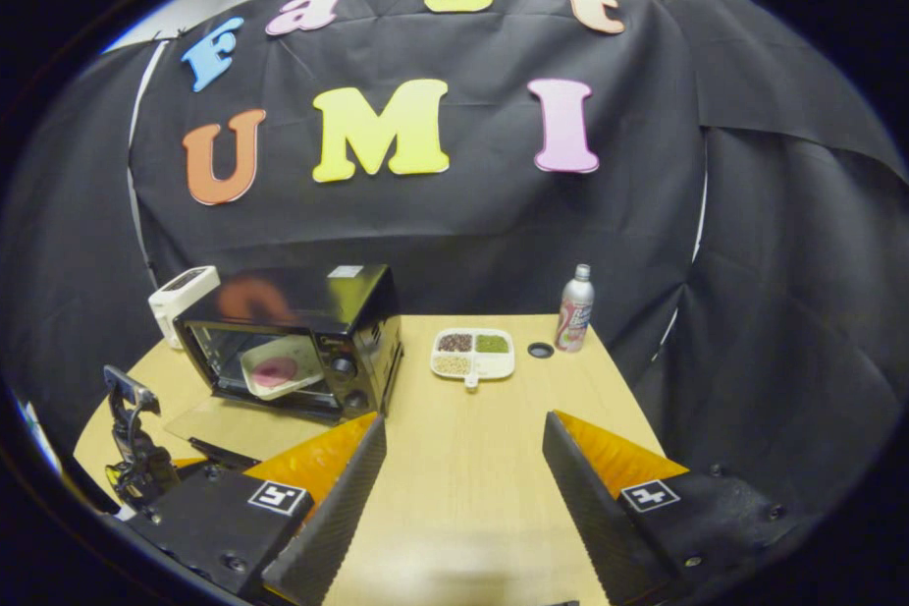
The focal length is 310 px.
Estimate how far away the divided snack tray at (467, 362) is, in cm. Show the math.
True size ≈ 15.5 cm
Edge pixels: (431, 358), (513, 358)
Size in the image = 513 − 431 = 82 px
Depth = focal length × true size ÷ size in the image = 310 × 15.5 ÷ 82 = 58.6 cm
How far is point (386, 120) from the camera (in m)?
0.624
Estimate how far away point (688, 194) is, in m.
0.654
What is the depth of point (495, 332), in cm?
65.2
